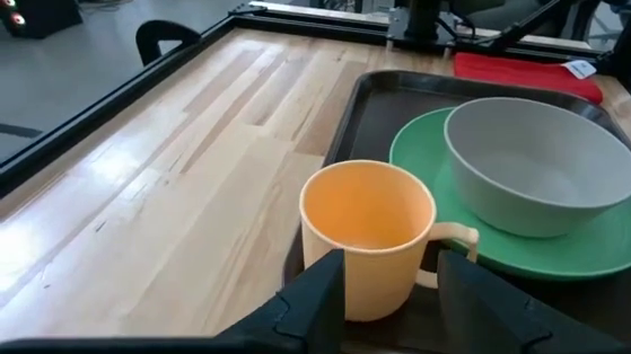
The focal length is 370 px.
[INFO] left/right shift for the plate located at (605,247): Right by 0.20 metres
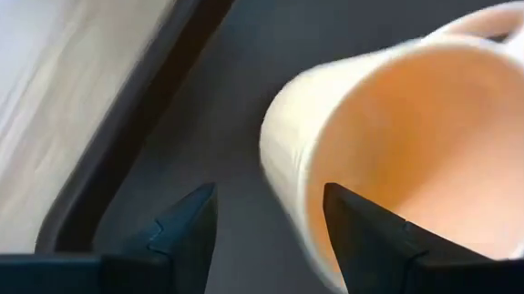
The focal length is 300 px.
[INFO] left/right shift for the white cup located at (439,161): Right by 0.07 metres
